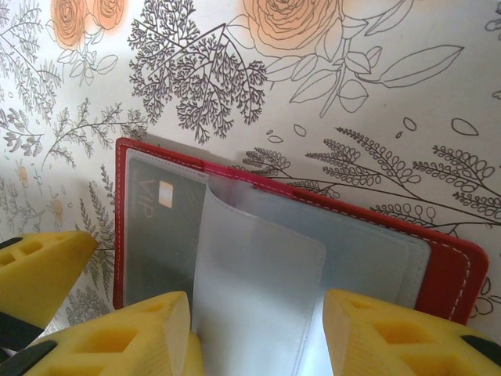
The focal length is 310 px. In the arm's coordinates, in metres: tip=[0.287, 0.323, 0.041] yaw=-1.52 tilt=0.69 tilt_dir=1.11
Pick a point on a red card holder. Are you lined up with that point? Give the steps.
Red card holder: at (458, 262)
Spot straight below the gripper: (280, 286)
Offset right in the image ≈ 0.050 m
Offset up in the image ≈ 0.015 m
Image right, in the arm's axes = (cos(yaw), sin(yaw)) = (cos(-1.52), sin(-1.52)) = (0.051, -0.999)
Image up, in the arm's axes = (-sin(yaw), cos(yaw)) = (0.999, 0.051)
Move = offset right × image right + offset up × image up = 0.050 × (0.051, -0.999) + 0.015 × (0.999, 0.051) = (0.018, -0.049) m
Goal = tip + move = (0.287, 0.323) + (0.018, -0.049) = (0.305, 0.274) m
Distance to move = √(0.018² + (-0.049)²) = 0.052 m
Lined up (within 0.02 m)? 0.052 ≥ 0.02, so no
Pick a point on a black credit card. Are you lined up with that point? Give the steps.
Black credit card: at (164, 200)
Spot straight below the gripper: (280, 286)
Offset right in the image ≈ -0.063 m
Offset up in the image ≈ 0.025 m
Image right, in the arm's axes = (cos(yaw), sin(yaw)) = (cos(-1.52), sin(-1.52)) = (0.051, -0.999)
Image up, in the arm's axes = (-sin(yaw), cos(yaw)) = (0.999, 0.051)
Move = offset right × image right + offset up × image up = -0.063 × (0.051, -0.999) + 0.025 × (0.999, 0.051) = (0.022, 0.064) m
Goal = tip + move = (0.287, 0.323) + (0.022, 0.064) = (0.309, 0.387) m
Distance to move = √(0.022² + 0.064²) = 0.068 m
Lined up (within 0.02 m)? 0.068 ≥ 0.02, so no
